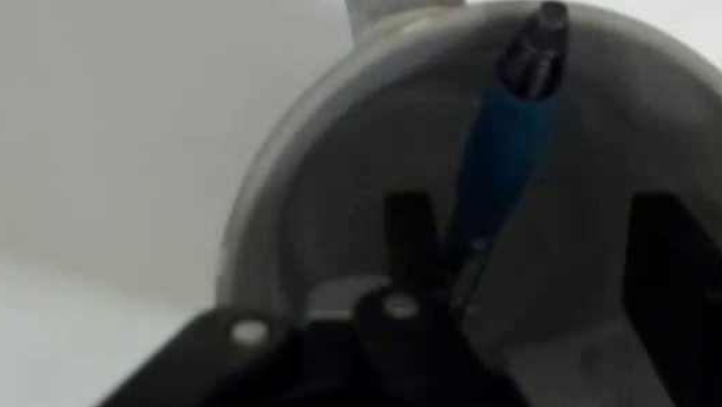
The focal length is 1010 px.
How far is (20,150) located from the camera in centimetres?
26.1

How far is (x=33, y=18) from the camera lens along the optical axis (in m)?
0.258

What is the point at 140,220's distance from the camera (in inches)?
10.48

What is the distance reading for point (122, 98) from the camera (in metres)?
0.263

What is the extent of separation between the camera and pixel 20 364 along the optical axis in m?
0.267

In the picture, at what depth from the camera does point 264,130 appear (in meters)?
0.267

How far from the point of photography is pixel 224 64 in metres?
0.264

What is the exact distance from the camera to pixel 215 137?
266 mm

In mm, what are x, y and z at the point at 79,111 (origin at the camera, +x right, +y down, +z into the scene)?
(-73, -24, 262)

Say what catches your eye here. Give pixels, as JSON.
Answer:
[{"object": "pen", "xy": [502, 158]}]

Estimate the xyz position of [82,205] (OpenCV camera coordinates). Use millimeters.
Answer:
(-73, 0, 264)
